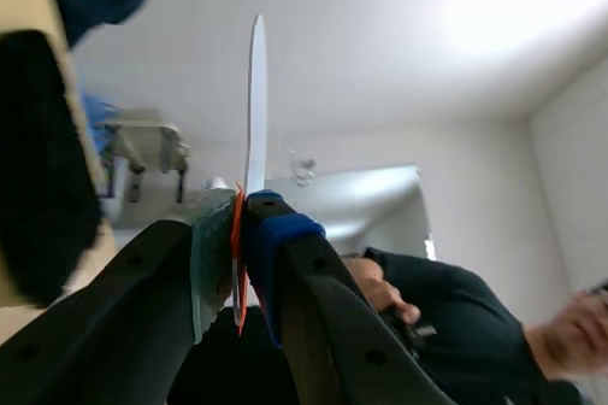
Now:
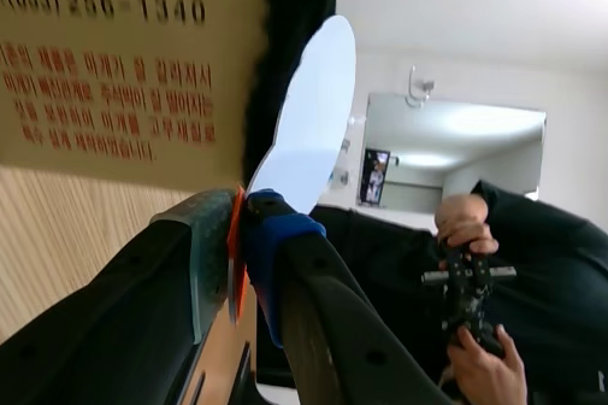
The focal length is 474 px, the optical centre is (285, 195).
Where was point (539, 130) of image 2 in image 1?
[416, 184]
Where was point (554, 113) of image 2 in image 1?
[426, 166]
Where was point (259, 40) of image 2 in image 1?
out of view
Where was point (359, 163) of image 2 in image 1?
hidden
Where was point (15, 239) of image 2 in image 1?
out of view
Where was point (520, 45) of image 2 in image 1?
[380, 113]
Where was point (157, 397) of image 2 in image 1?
on the gripper
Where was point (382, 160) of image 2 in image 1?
hidden
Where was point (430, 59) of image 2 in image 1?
[308, 140]
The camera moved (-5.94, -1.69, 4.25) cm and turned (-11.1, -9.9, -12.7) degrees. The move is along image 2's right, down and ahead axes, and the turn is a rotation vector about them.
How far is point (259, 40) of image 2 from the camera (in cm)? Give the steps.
In image 1: out of view, so can't triangulate
Depth by eye ~ 11.9 cm
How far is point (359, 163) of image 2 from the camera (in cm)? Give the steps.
In image 1: hidden, so can't triangulate
Depth by eye ~ 257.9 cm
